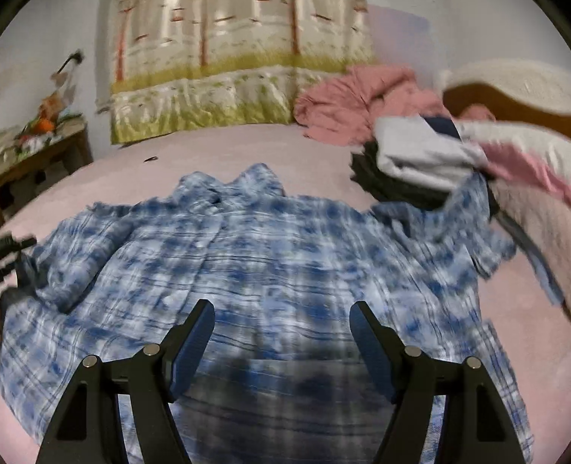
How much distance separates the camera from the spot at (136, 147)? 101.0 centimeters or so.
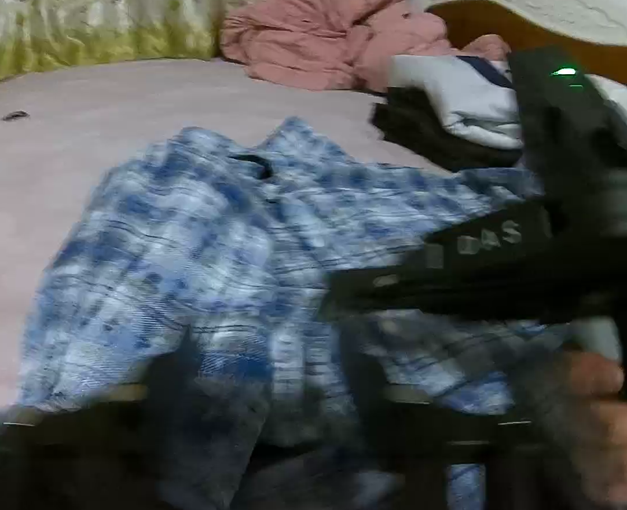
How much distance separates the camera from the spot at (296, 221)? 31.4 centimeters or so.
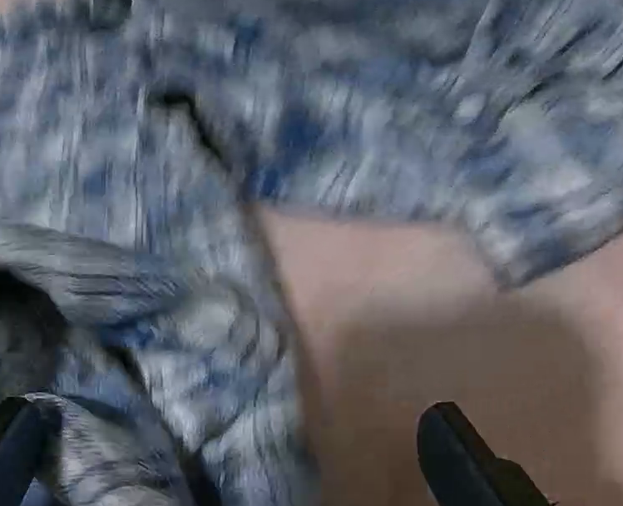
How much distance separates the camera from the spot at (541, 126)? 18.7 centimeters or so.
